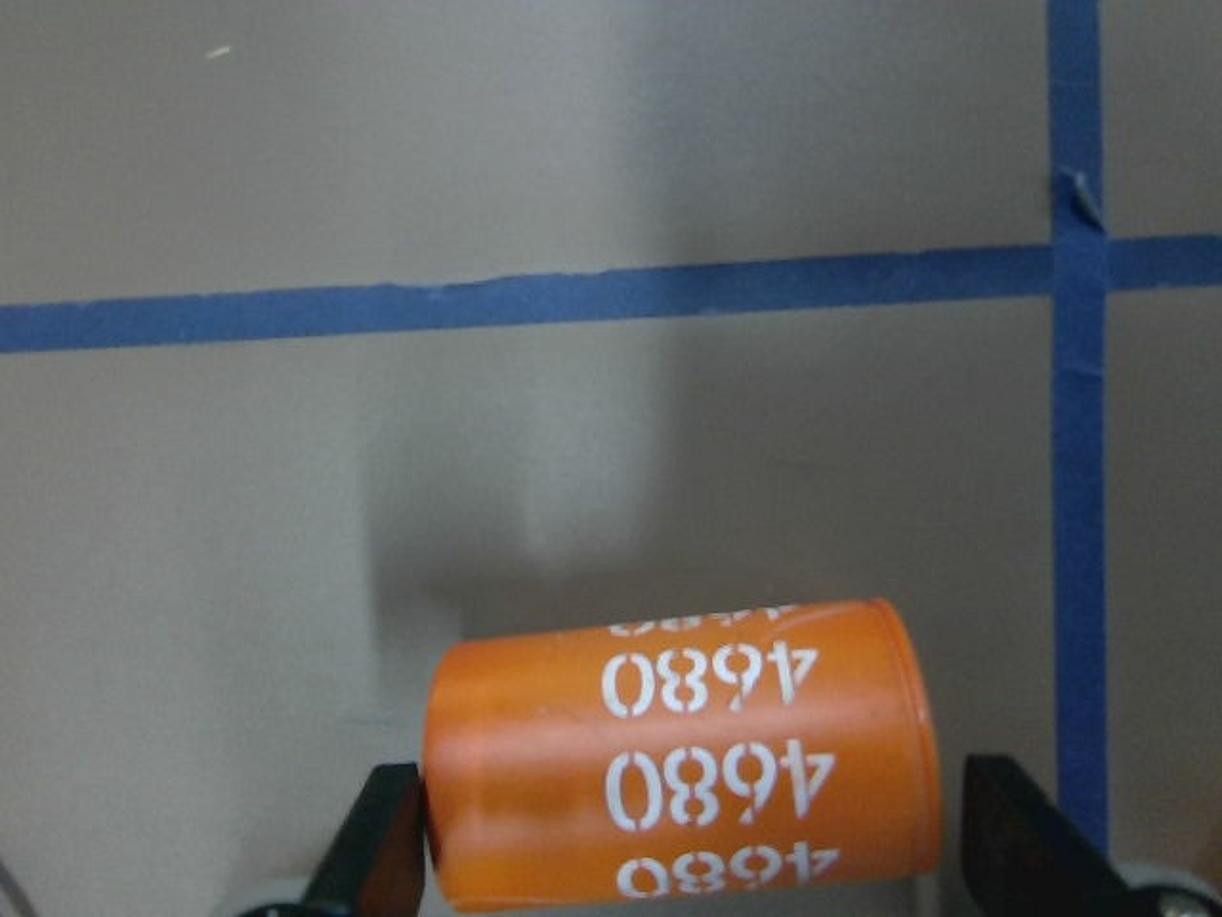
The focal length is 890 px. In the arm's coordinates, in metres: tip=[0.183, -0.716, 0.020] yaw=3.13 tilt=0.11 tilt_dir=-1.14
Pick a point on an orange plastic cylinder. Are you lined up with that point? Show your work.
Orange plastic cylinder: at (745, 749)
Where the gripper would land: (684, 779)
Offset right in the picture ≈ 0.009 m
Offset up in the picture ≈ 0.014 m
Picture right, in the arm's axes = (cos(yaw), sin(yaw)) = (cos(3.13), sin(3.13)) = (-1.000, 0.012)
Picture up, in the arm's axes = (-sin(yaw), cos(yaw)) = (-0.012, -1.000)
Move = offset right × picture right + offset up × picture up = 0.009 × (-1.000, 0.012) + 0.014 × (-0.012, -1.000) = (-0.009, -0.014) m
New position = tip + move = (0.183, -0.716) + (-0.009, -0.014) = (0.174, -0.730) m
Distance to move = √((-0.009)² + (-0.014)²) = 0.017 m
Lined up (within 0.02 m)? 0.017 < 0.02, so yes
